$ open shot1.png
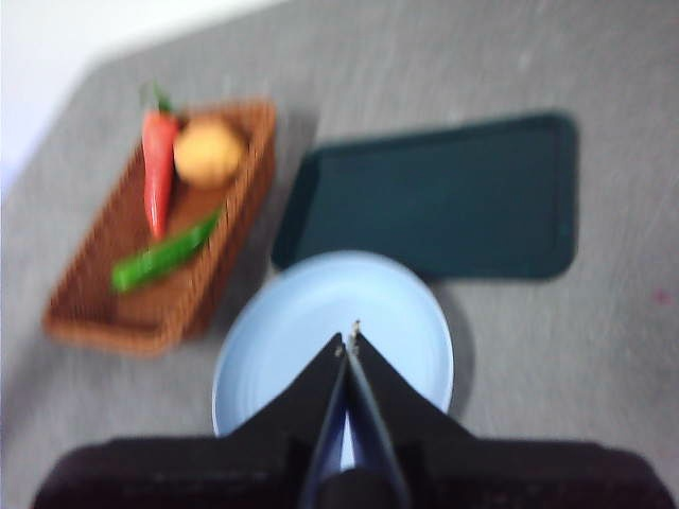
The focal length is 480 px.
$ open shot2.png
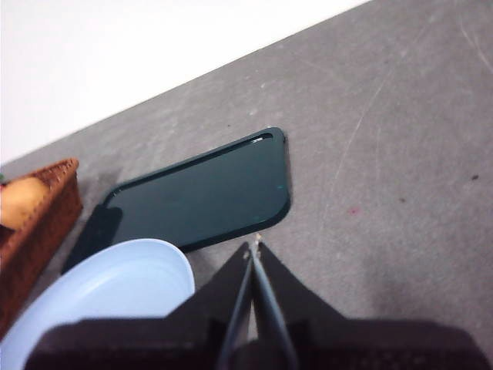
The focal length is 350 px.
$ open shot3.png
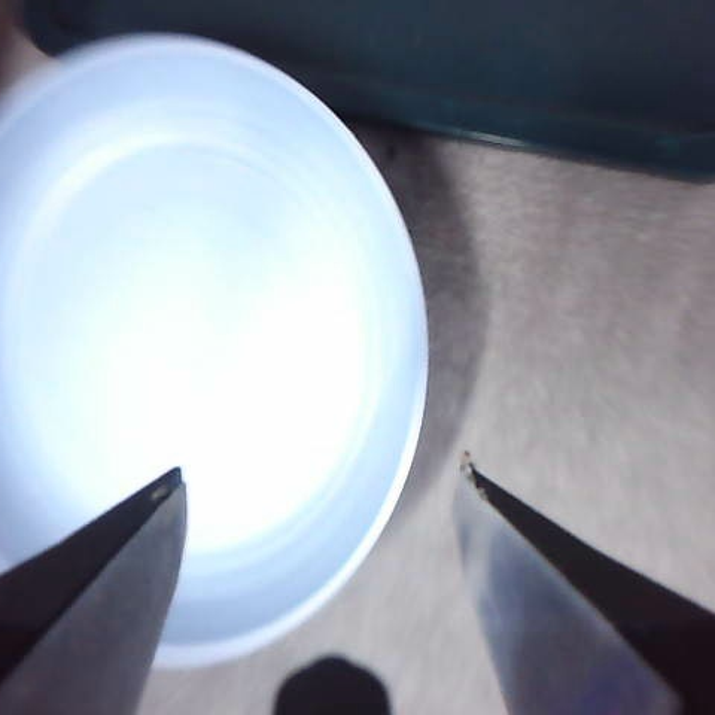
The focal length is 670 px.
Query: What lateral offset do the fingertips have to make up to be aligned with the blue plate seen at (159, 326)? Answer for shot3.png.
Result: That's 0.059 m left.
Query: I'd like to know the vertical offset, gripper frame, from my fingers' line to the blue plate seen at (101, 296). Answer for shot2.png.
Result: Should be 0.150 m down.
